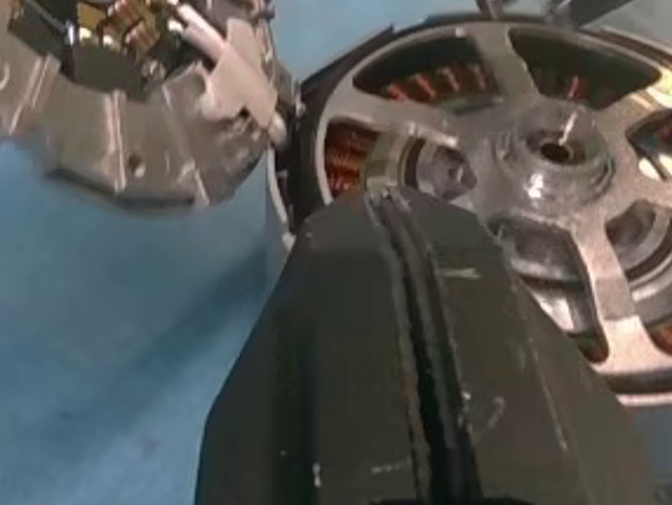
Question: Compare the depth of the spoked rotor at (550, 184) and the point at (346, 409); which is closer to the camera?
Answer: The nearer one is the point at (346, 409).

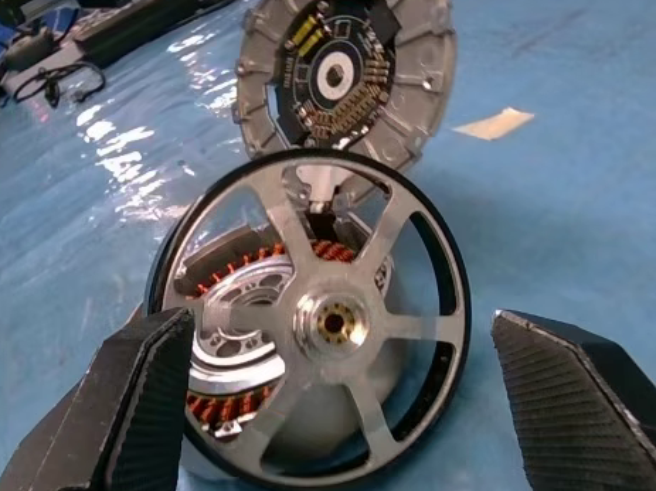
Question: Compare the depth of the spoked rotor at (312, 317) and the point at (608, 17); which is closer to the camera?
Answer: The nearer one is the spoked rotor at (312, 317).

